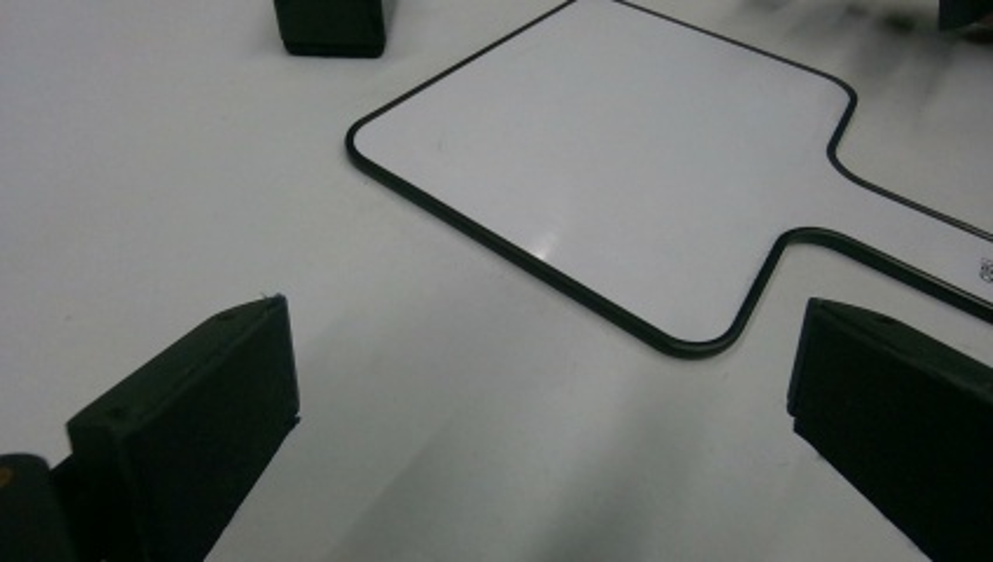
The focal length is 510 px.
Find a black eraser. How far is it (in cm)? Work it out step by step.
Position in the image: (329, 29)
Endpoints: (279, 29), (385, 29)
Size in pixels = 385 - 279 = 106 px
Physical size ~ 4.9 cm
Distance from the camera = focal length * physical size / size in pixels = 510 * 4.9 / 106 = 23.6 cm
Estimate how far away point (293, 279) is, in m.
0.161
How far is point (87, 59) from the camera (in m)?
0.234
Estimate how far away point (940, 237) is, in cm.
18.7
